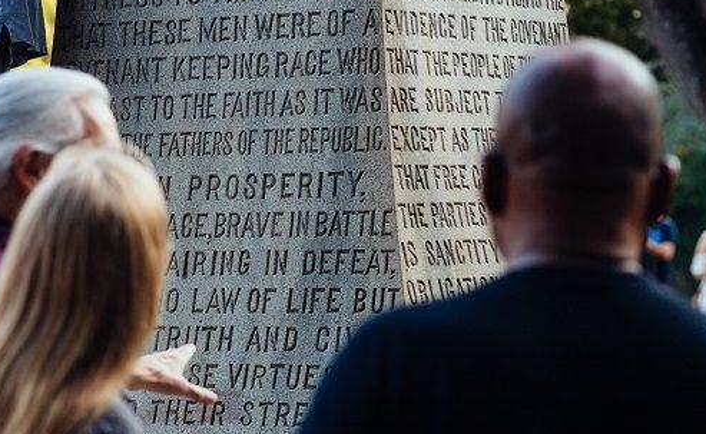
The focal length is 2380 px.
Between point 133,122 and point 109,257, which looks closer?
point 109,257

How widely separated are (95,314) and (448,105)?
154 inches

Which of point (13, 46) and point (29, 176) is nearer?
point (29, 176)

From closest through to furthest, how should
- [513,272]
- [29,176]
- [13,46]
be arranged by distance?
1. [513,272]
2. [29,176]
3. [13,46]

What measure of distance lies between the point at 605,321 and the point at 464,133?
168 inches

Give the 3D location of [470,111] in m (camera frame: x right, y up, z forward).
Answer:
(0.36, 0.33, 7.34)

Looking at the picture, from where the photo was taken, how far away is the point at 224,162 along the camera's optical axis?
7191 millimetres

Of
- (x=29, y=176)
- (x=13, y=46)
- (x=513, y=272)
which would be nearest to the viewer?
(x=513, y=272)

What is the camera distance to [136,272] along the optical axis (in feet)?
11.2

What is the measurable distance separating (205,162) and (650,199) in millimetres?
4113

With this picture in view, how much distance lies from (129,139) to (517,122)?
4.36m

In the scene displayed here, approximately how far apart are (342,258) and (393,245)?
0.56ft

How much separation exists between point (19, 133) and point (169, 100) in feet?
10.1

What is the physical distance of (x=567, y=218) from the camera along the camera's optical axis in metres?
3.10

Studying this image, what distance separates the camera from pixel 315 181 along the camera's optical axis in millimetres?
6987

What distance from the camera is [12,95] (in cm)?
423

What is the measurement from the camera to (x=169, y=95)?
7314 millimetres

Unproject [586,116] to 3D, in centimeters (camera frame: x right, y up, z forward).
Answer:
(31, 13, 312)

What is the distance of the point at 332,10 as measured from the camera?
7004mm

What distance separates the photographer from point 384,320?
3008mm

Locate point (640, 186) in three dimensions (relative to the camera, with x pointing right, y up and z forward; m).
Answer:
(0.38, 0.04, 3.15)

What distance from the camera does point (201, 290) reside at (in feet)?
23.7

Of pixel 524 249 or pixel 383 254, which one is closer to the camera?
pixel 524 249
